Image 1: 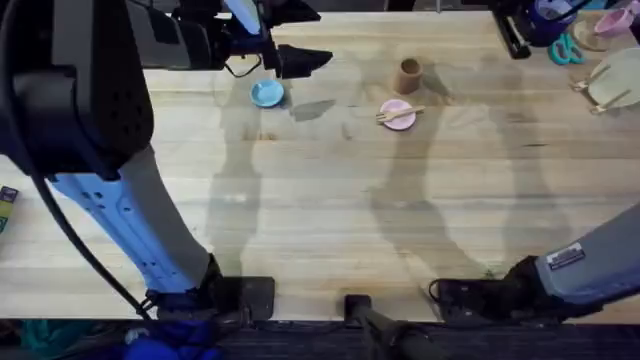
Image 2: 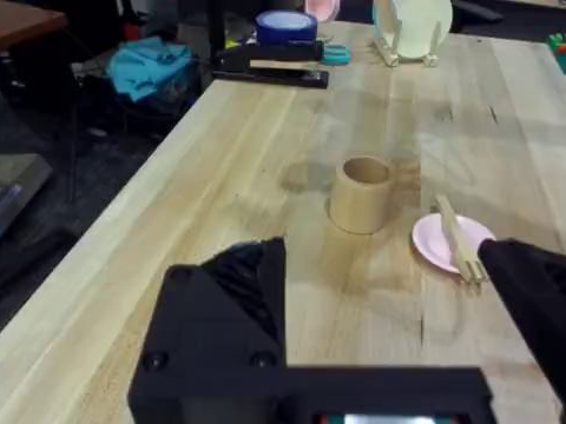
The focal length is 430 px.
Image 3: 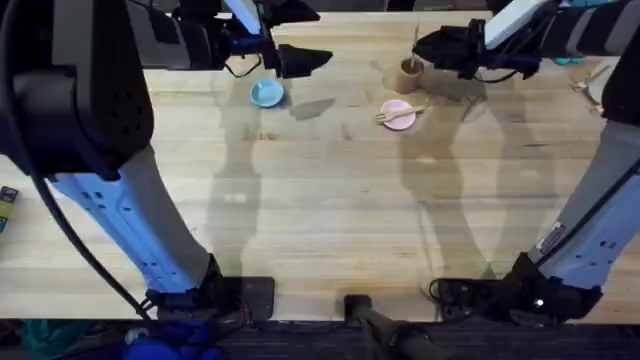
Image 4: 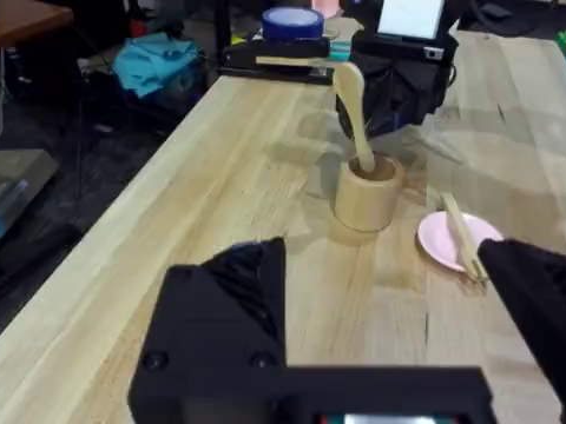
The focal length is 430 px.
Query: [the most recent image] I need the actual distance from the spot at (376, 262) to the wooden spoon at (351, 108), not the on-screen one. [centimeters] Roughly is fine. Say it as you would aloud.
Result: Fourteen centimetres.
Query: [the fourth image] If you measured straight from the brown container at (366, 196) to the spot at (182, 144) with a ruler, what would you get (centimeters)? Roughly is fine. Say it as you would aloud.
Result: Twenty-five centimetres.
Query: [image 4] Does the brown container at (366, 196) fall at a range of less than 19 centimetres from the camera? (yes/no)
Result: No.
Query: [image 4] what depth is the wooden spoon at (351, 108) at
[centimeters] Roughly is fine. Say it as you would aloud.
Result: Thirty-five centimetres.
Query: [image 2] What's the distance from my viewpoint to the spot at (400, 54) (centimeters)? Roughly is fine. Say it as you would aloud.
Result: Seventy-four centimetres.
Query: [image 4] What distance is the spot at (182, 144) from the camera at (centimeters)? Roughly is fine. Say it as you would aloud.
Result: Fifty-three centimetres.
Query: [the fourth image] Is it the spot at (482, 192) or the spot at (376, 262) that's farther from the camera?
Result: The spot at (482, 192).
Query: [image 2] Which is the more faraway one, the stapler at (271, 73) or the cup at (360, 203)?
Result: The stapler.
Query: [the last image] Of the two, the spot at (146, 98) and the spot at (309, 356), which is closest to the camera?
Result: The spot at (309, 356).
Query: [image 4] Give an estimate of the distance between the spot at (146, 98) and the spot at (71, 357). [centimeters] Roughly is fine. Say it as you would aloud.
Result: One hundred eighty-three centimetres.
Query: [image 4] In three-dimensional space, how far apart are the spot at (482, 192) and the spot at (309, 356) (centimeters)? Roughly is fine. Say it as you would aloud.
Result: Twenty-eight centimetres.
